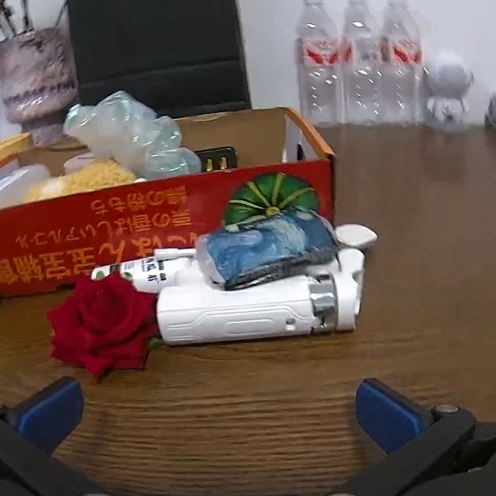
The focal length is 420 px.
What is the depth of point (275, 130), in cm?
44.1
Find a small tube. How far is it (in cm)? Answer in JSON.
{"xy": [145, 267], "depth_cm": 24.7}
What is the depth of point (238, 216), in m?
0.252
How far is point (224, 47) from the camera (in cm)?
52.5
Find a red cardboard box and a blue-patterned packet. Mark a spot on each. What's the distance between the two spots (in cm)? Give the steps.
Red cardboard box: pixel (108, 225), depth ~ 25.6 cm
Blue-patterned packet: pixel (266, 250), depth ~ 20.8 cm
Offset across the image ~ 9.5 cm
Depth offset = 25.6 - 20.8 = 4.8 cm
Distance = sqrt(offset across the image**2 + depth offset**2) = sqrt(9.5**2 + 4.8**2) = 10.6 cm
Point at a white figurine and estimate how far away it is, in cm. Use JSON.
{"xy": [447, 86], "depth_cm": 55.4}
